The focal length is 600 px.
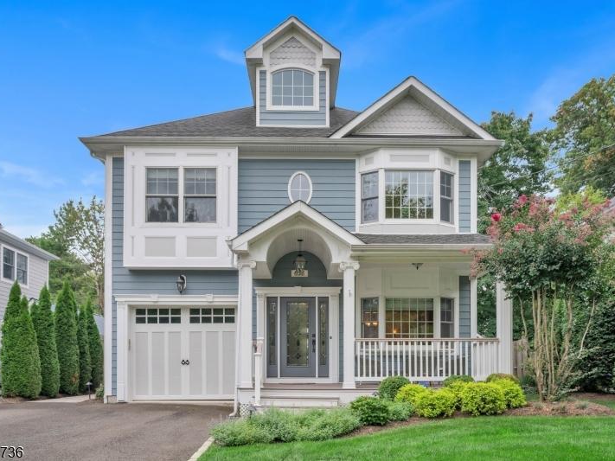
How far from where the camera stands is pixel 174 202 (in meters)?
13.4

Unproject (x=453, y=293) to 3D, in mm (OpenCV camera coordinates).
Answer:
(3246, 1402, 13229)

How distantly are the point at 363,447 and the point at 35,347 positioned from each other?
1175cm

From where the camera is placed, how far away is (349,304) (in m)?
11.2

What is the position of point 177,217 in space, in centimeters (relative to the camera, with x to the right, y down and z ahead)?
(-290, -29, 1335)

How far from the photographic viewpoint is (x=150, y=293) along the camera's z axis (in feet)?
44.1

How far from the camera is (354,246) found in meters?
11.2

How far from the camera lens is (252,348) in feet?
36.8

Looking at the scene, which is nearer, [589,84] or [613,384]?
[613,384]

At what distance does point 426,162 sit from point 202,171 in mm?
5032

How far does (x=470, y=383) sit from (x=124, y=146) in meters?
8.82

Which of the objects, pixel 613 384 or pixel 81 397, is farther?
pixel 81 397

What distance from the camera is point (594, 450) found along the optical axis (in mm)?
6402

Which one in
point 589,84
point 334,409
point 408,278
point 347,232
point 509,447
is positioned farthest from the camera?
point 589,84

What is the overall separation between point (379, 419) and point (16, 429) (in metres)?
5.70

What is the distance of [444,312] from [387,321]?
1274mm

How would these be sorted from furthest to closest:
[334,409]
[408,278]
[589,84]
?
1. [589,84]
2. [408,278]
3. [334,409]

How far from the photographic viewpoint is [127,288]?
13.4 metres

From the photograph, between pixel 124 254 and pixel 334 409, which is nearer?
pixel 334 409

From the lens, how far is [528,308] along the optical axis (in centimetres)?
1908

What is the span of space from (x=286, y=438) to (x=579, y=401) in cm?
470

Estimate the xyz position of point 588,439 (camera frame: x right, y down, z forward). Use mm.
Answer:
(3259, 2427, 6897)

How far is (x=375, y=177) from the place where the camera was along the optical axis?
13498 mm
